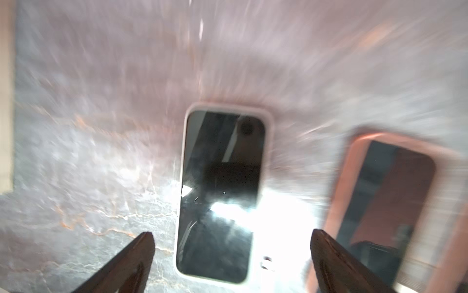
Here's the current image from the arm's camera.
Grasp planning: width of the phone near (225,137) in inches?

~2.9 in

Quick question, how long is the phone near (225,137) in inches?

~6.2 in

